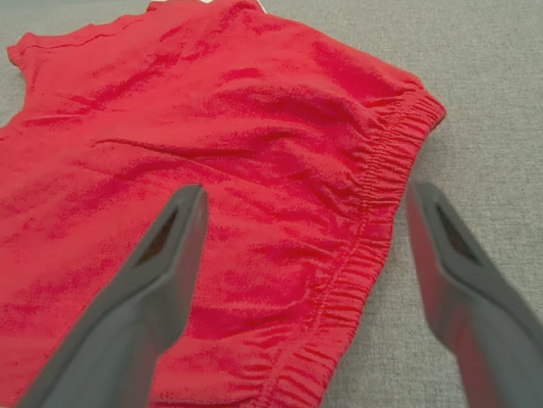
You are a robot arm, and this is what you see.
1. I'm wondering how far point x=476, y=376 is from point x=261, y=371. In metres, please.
About 0.09 metres
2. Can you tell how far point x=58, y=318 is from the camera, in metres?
About 0.21 metres
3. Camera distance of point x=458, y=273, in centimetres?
About 8 centimetres
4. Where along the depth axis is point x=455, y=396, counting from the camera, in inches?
About 7 inches
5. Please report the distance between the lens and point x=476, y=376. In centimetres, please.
About 7 centimetres
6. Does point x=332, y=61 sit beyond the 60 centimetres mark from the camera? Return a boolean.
False
